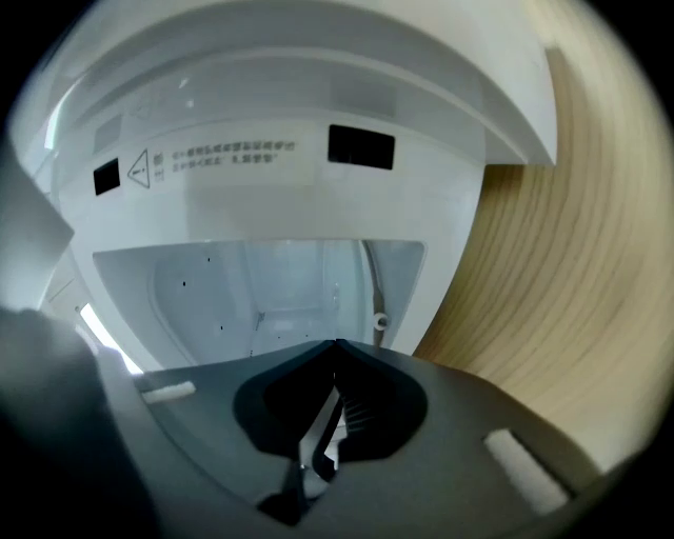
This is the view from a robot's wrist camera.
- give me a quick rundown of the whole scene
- A wrist or gripper camera with a fisheye view is looking at a white appliance with an open cavity and a label with Chinese text and a warning symbol. A light wood-grain surface is on the right. The dark gray and black gripper fills the bottom of the frame.
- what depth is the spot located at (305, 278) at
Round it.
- 37 centimeters
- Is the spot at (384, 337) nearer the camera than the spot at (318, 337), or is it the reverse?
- The spot at (384, 337)
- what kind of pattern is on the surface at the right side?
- light wood grain
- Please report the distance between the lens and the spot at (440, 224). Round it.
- 6 centimeters
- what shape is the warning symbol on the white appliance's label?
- triangle with an exclamation mark inside
